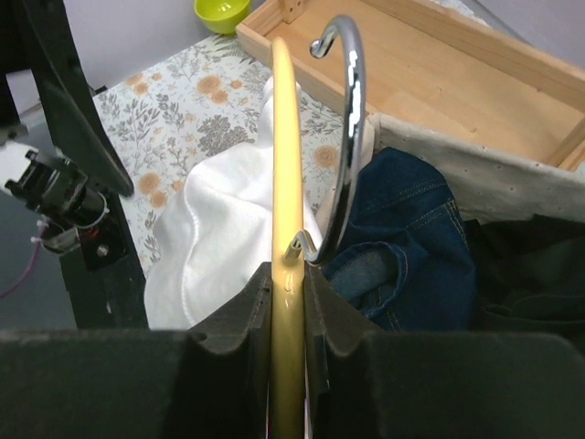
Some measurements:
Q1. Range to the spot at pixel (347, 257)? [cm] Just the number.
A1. 36.6

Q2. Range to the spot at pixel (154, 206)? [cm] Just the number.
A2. 59.1

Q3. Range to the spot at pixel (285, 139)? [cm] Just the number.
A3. 14.2

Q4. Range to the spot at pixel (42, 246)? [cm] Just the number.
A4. 60.2

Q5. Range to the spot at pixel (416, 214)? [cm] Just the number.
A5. 37.6

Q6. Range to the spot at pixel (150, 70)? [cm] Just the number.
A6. 71.5

